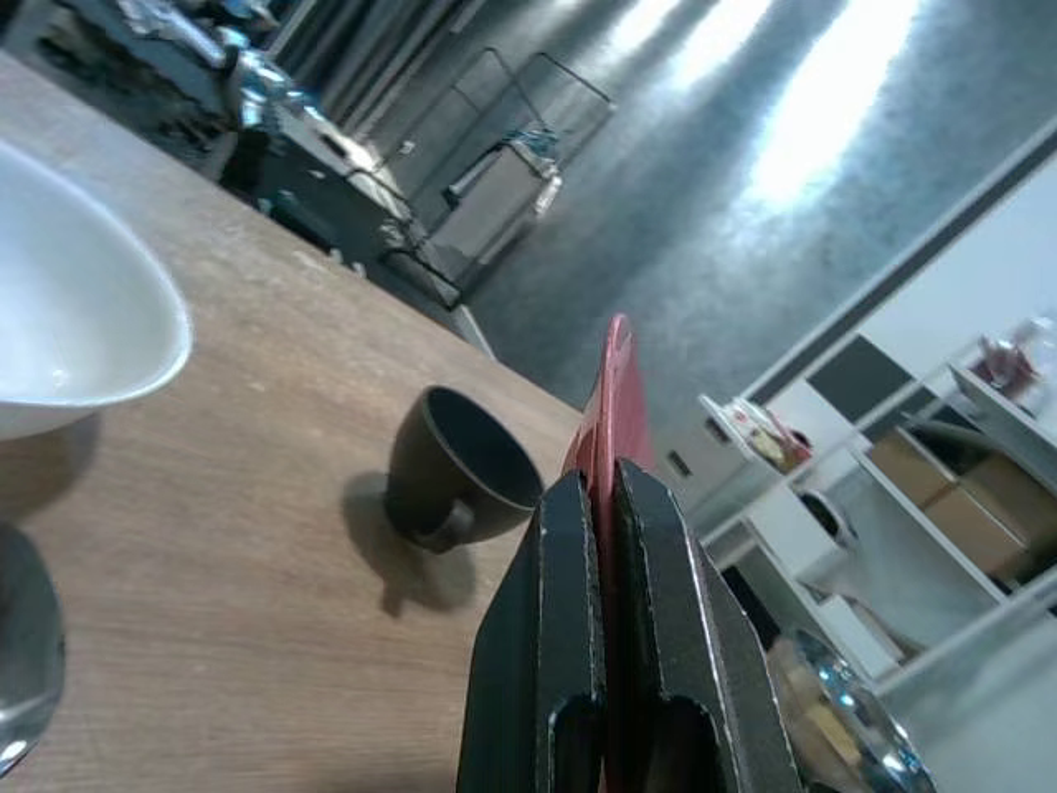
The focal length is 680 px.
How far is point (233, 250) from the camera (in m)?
0.461
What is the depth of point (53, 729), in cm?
16.9
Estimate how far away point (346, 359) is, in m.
0.466
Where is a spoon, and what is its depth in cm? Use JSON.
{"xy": [35, 590], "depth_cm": 18.3}
